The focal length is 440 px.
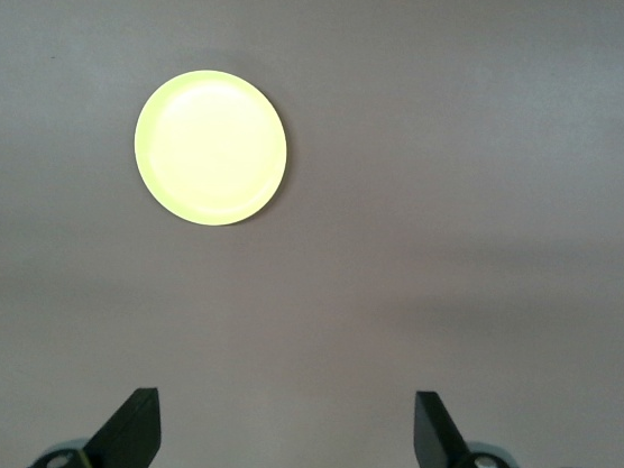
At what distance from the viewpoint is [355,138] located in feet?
1.78

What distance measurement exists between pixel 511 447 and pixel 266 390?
37.2 centimetres

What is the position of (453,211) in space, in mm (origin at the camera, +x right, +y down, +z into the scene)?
(183, -29, 557)

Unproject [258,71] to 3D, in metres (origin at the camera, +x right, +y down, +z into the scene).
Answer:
(-0.064, -0.196, 0.528)

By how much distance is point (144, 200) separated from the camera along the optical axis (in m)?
0.56

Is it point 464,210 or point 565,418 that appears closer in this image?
point 464,210

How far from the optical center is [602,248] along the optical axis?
1.848ft

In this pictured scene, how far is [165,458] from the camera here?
0.64m

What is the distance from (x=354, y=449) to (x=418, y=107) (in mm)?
489

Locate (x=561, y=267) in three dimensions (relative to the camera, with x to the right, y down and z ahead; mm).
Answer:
(334, 45, 570)

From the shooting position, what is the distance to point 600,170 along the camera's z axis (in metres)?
0.54

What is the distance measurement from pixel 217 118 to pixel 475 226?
0.35 meters

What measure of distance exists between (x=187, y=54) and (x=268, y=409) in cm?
48.5

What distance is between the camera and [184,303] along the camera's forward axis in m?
0.59

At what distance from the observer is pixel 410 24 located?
51.4cm

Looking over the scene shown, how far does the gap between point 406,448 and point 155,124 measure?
0.57 meters

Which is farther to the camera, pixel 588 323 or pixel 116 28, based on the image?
pixel 588 323

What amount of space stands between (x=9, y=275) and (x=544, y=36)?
748mm

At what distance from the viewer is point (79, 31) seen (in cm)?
52.3

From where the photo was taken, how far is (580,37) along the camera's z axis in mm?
512

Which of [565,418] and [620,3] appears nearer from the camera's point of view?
[620,3]
